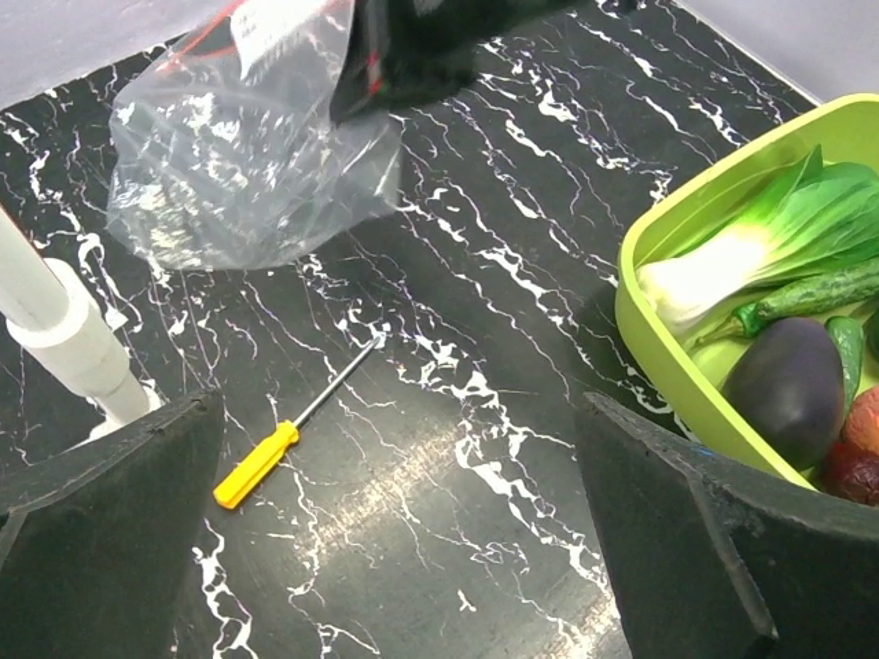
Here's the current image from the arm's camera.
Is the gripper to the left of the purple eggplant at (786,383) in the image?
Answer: Yes
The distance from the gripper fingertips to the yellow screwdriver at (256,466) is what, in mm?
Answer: 276 mm
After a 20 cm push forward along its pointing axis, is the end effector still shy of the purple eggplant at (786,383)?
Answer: No
